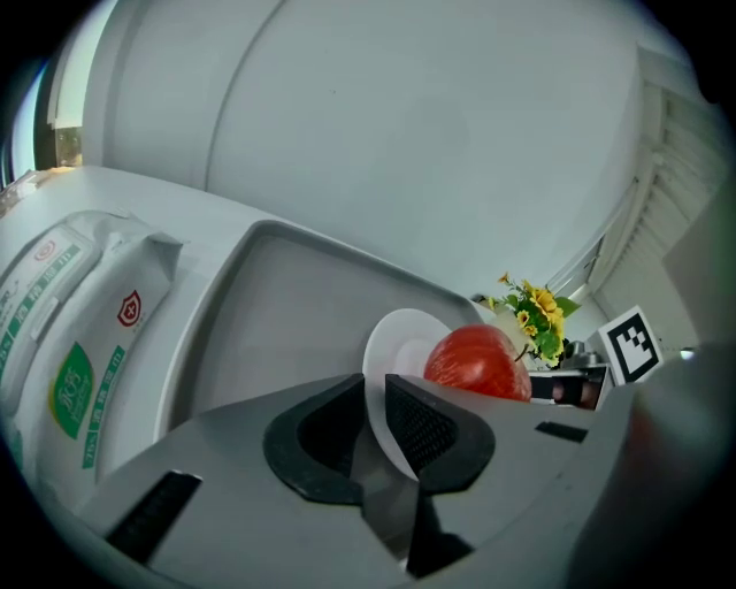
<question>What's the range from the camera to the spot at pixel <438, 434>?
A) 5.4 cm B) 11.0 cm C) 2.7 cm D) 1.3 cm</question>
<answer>A)</answer>
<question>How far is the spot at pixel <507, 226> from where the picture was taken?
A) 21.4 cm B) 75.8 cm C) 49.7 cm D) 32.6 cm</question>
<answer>C)</answer>
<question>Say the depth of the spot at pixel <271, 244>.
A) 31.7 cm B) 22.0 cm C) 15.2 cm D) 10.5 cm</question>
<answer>C)</answer>
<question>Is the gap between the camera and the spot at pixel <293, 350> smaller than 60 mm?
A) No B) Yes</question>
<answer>A)</answer>
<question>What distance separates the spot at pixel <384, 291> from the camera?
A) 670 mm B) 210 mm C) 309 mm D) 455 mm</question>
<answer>B)</answer>
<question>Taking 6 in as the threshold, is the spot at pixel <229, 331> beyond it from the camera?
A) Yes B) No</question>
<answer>B)</answer>
